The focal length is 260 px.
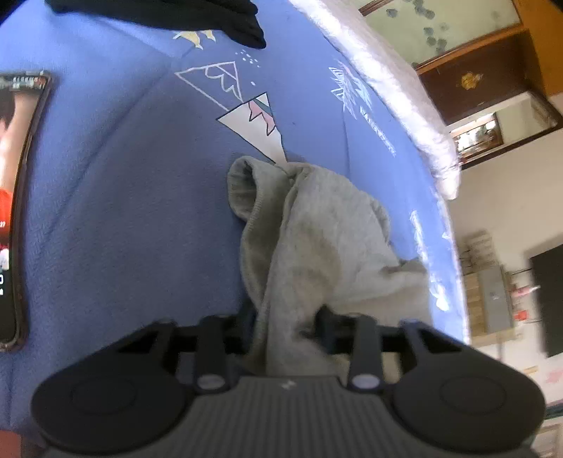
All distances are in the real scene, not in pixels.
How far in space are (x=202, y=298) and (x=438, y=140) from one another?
3.481 feet

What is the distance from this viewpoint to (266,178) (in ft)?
0.580

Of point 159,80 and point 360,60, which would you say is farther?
point 360,60

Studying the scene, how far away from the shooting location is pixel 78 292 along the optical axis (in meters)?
0.089

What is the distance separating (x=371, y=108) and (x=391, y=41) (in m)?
1.709

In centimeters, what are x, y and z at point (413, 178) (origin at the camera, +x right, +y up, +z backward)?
(36.3, 18.4, -68.7)

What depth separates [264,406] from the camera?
50mm

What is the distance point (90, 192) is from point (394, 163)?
0.616 meters

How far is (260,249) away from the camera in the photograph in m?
0.163

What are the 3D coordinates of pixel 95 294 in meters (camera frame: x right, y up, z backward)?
(-0.092, -0.025, -0.096)

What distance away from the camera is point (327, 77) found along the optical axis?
438 mm

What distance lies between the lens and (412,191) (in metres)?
0.617

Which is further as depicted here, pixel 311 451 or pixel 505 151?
pixel 505 151

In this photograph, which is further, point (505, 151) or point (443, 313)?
point (505, 151)

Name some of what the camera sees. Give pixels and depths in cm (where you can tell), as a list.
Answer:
- phone [14, 211]
- blue printed bedsheet [123, 211]: 11.9 cm
- grey pants [317, 229]

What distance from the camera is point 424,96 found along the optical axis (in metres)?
1.078

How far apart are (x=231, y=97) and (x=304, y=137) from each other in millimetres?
103

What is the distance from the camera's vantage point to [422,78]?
1.871m
